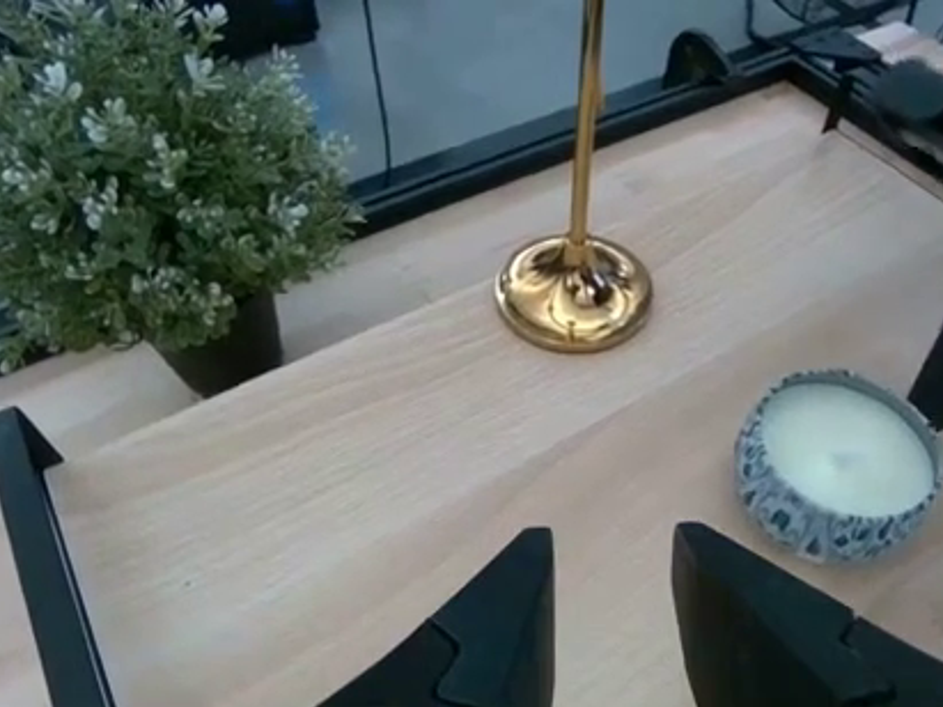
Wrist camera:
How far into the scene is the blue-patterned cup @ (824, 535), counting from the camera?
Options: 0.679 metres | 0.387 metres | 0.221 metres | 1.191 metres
0.221 metres
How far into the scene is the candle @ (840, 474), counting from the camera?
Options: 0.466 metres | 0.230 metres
0.230 metres
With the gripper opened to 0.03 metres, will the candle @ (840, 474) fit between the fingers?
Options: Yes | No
No
